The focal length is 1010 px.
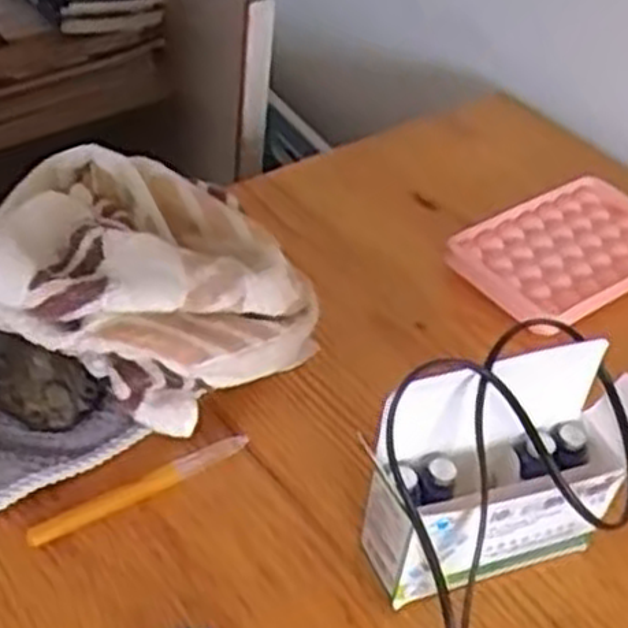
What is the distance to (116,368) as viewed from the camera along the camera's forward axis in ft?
1.714

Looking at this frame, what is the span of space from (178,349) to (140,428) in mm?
66

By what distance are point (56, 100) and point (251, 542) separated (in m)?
0.878

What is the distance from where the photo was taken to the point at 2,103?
122.3cm

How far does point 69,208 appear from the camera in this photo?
600 millimetres

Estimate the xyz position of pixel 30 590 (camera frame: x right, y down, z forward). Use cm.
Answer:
(-13.9, 13.6, 48.8)

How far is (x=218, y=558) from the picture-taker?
20.07 inches

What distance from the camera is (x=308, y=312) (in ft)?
1.998

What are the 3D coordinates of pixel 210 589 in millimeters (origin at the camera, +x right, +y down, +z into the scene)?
(-52, 137, 495)

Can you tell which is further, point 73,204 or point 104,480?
point 73,204

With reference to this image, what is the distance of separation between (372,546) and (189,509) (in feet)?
0.332

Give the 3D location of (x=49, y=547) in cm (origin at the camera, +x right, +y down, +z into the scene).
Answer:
(-13.3, 11.8, 50.2)

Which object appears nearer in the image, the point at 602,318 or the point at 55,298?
the point at 55,298

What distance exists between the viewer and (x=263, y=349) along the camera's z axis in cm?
55.3

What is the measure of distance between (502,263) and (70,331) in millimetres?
317

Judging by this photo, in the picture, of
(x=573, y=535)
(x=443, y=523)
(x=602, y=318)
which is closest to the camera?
(x=443, y=523)

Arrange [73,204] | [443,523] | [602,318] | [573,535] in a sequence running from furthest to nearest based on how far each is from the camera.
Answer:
1. [602,318]
2. [73,204]
3. [573,535]
4. [443,523]

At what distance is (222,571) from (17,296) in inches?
6.74

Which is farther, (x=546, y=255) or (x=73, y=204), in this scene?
(x=546, y=255)

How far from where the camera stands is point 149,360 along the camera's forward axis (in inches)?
20.67

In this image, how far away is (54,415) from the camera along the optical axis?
0.545 metres

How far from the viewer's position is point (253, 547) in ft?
1.702

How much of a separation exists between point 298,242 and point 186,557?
0.266 metres
